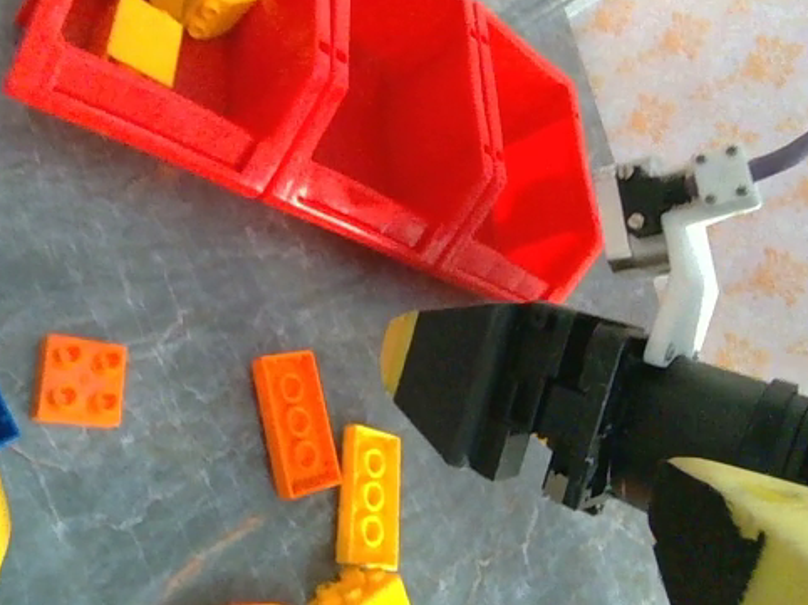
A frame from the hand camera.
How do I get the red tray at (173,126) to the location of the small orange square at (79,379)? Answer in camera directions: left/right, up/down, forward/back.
left by 3 cm, down by 10 cm, back by 3 cm
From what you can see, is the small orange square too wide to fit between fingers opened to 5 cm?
no
